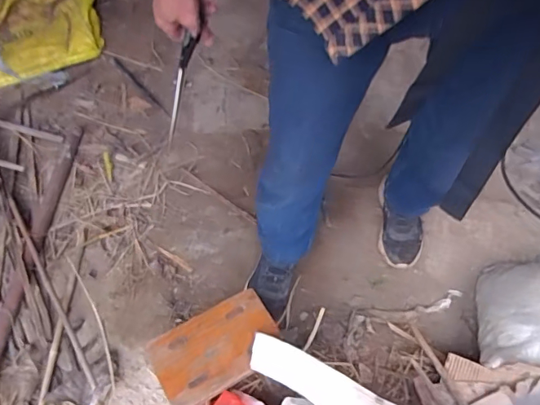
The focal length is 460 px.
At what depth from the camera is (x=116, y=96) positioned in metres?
1.37

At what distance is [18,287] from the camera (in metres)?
1.00

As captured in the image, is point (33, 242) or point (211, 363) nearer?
point (211, 363)

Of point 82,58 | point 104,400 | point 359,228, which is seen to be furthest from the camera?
point 82,58

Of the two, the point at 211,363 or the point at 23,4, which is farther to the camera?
the point at 23,4

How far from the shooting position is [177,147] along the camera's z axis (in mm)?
1299

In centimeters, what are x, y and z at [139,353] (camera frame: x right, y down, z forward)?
(-28.9, 33.3, 97.8)

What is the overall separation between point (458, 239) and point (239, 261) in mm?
545

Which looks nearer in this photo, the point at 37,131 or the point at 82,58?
the point at 37,131

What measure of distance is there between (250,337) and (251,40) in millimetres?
1017

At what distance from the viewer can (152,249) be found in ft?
3.66

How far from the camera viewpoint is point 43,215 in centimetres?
110.2

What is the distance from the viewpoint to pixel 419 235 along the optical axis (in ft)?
3.73

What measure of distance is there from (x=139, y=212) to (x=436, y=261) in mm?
750

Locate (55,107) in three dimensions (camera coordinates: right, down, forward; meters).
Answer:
(-0.623, -0.271, 1.328)

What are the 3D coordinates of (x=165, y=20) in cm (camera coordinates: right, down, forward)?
(-14.9, -25.5, 66.7)

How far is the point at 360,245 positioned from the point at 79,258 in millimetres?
690

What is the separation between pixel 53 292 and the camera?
101.2 centimetres

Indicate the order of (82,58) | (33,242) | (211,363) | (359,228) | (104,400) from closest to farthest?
1. (211,363)
2. (104,400)
3. (33,242)
4. (359,228)
5. (82,58)

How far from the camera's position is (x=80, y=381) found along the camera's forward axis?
912mm

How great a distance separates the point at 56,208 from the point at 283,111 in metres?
0.73

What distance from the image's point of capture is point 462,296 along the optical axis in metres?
1.10

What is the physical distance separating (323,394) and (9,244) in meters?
0.82
